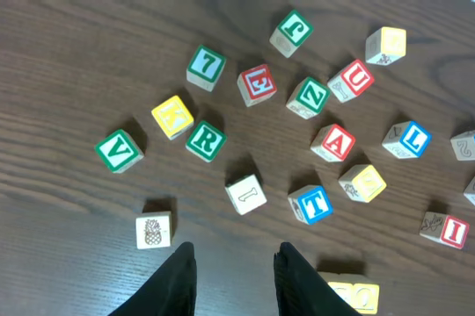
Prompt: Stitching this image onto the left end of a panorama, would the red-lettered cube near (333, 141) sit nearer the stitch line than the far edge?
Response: yes

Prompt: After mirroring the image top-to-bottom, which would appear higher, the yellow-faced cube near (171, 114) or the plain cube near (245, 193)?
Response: the plain cube

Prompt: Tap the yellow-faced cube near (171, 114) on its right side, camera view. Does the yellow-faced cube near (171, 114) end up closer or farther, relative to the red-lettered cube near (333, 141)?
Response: farther

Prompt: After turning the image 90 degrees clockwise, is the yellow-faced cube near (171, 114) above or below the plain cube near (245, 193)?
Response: above

